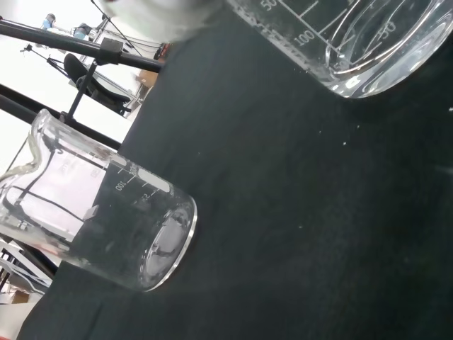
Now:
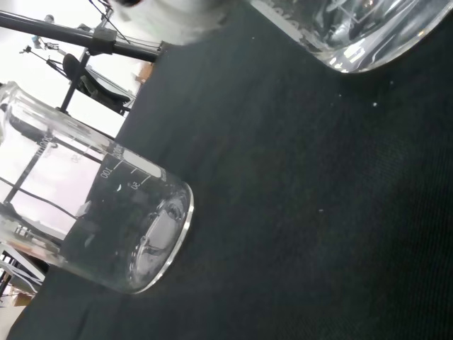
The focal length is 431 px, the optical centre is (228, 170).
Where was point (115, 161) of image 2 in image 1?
[128, 176]
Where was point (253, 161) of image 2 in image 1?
[249, 179]
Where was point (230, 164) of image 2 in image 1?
[229, 180]
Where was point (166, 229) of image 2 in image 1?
[173, 235]
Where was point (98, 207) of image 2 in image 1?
[116, 216]
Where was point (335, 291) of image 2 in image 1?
[310, 290]
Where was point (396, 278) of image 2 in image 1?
[353, 281]
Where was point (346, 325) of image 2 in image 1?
[316, 316]
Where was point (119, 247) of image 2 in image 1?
[130, 251]
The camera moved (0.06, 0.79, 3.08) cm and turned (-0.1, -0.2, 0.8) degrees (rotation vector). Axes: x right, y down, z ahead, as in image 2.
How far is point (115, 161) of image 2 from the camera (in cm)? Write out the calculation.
Match in image 1: (128, 176)
Lens distortion: small
With the camera's turn undone = (128, 176) rotated by (0.1, 0.2, -0.8) degrees = (130, 177)
Shift in y = 177 − 161 = 16 px
Pixels from centre = 177 − 170 = 7 px
Depth = (focal length × move down − pixels from centre × move ahead) / shift = (431 × 0.79 − 7 × 3.08) / 16 = (340.49 − 21.56) / 16 = 318.93 / 16 = 19.9 cm
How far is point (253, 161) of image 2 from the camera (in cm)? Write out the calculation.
Match in image 1: (249, 179)
Lens distortion: small
With the camera's turn undone = (249, 179) rotated by (0.1, 0.2, -0.8) degrees = (251, 178)
Shift in y = 178 − 161 = 17 px
Pixels from centre = 178 − 170 = 8 px
Depth = (focal length × move down − pixels from centre × move ahead) / shift = (431 × 0.79 − 8 × 3.08) / 17 = (340.49 − 24.64) / 17 = 315.85 / 17 = 18.6 cm
